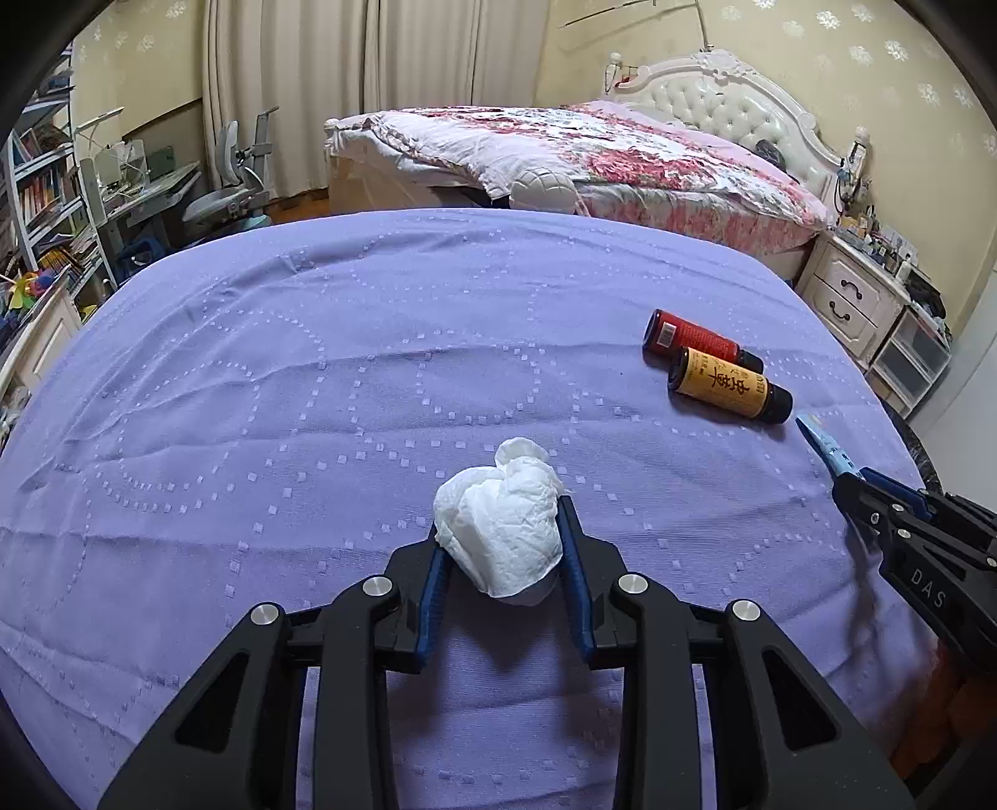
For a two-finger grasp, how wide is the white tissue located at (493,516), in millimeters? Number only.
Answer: 31
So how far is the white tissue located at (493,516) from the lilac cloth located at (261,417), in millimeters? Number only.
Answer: 125
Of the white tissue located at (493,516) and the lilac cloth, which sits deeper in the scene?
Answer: lilac cloth
